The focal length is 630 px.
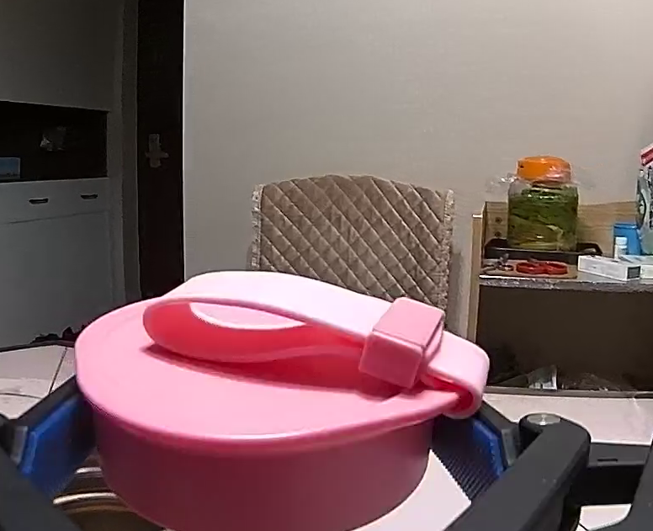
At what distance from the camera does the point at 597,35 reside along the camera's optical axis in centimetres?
121.6

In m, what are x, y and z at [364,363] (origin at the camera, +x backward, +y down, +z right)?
(-0.114, 0.018, 0.007)

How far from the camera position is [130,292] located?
3.25 meters

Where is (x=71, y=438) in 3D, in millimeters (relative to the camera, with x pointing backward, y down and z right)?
(-115, 35, -50)

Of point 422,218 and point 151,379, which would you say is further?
point 422,218

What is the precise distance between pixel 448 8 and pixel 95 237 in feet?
7.47

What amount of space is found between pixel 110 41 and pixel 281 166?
2051mm

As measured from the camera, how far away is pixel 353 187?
128.4cm

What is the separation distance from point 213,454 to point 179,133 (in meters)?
3.19

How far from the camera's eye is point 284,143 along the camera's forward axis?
145.2cm

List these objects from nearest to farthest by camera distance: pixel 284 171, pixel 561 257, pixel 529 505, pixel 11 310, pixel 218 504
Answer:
1. pixel 529 505
2. pixel 218 504
3. pixel 561 257
4. pixel 284 171
5. pixel 11 310

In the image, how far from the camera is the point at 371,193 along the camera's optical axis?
4.188 feet

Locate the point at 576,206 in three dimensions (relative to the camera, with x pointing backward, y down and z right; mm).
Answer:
(-1164, -111, 494)

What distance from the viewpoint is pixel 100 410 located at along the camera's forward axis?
11.0cm

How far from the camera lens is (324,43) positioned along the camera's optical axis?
1.39m

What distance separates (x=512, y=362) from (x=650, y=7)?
82.8cm

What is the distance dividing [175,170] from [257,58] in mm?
1818

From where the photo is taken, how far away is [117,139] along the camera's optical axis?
311.7 centimetres

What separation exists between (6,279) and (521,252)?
2.13 m

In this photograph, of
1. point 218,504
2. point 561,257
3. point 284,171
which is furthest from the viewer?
point 284,171

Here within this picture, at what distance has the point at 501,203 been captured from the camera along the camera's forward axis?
50.52 inches

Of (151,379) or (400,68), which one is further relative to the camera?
(400,68)

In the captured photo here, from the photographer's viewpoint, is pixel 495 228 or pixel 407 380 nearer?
pixel 407 380
